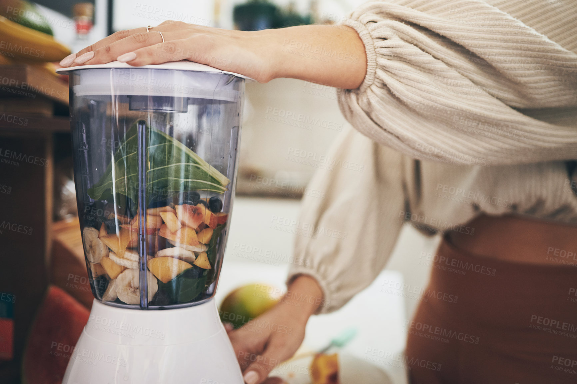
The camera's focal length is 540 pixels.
[INFO] the sliced banana at pixel 133,286 physical width: 1.5 inches
[INFO] the green leafy vegetable at pixel 158,168 distance from lens: 18.8 inches
[INFO] the blender lid at pixel 165,65 max extent: 6.2 inches
